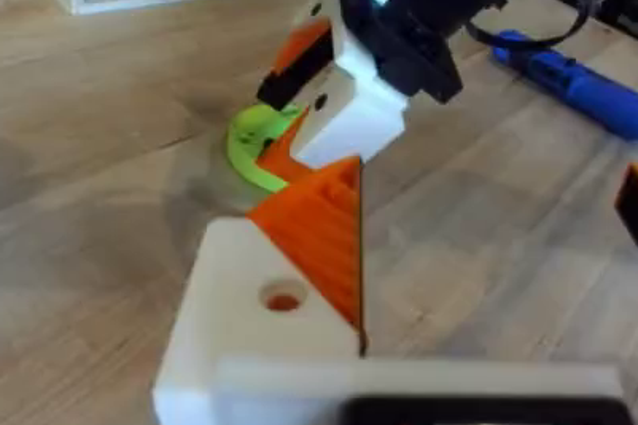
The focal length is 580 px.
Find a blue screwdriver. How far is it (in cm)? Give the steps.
Pixel: (591, 93)
Edges: (578, 111), (597, 74)
Apparent size = sqrt((597 - 578)^2 + (111 - 74)^2) = 42 px
Real size: about 4.3 cm
Distance = focal length * real size / apparent size = 580 * 4.3 / 42 = 59.4 cm
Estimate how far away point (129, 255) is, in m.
0.336
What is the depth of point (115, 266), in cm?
32.8
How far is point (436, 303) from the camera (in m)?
0.373
